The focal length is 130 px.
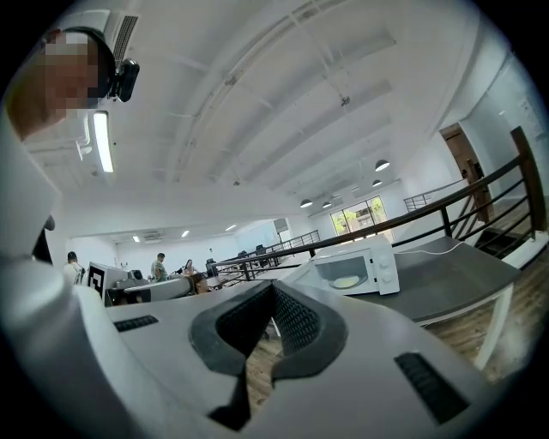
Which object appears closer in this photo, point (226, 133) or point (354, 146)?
point (226, 133)

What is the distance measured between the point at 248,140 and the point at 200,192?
2171 millimetres

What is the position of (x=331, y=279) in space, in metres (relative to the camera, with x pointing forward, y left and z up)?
(0.826, -0.407, -0.437)

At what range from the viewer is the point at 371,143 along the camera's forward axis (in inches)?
160.02

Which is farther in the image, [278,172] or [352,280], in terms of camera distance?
[278,172]

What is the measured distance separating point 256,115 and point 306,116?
137.0cm

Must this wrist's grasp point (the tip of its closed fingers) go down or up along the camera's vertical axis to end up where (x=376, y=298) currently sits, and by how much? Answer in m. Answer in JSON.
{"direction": "down", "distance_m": 0.349}

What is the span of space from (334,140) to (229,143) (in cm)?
349.0

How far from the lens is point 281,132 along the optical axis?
3.220 metres

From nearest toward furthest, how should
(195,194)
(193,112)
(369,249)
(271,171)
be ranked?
(369,249), (193,112), (195,194), (271,171)

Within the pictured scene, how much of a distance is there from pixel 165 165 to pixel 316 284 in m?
3.918

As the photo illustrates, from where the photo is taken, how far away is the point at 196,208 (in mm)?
3539

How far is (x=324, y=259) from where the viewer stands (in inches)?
27.98

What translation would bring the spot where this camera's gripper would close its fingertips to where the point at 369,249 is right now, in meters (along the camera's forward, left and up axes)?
(0.449, -0.484, -0.100)

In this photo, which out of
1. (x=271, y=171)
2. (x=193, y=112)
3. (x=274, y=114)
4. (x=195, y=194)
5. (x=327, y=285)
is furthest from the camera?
(x=271, y=171)

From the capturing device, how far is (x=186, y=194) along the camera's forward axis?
3.393 meters

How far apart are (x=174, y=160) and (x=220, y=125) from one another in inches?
54.43

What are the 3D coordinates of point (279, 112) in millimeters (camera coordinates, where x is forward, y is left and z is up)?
(2324, -109, 2274)

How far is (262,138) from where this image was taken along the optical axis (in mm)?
3261

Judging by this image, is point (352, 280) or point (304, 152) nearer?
point (352, 280)

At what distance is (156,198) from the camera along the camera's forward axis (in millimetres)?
2796

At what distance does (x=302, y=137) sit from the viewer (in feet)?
11.498

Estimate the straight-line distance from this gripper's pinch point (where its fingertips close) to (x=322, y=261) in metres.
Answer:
0.705

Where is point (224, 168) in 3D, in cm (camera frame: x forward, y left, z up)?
(365.6, 151.7, 152.7)

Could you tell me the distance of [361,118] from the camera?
9.730 feet

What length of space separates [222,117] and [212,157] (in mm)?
1289

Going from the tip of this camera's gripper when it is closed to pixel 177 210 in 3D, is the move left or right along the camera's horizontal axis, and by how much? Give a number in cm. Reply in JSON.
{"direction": "left", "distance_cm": 269.7}
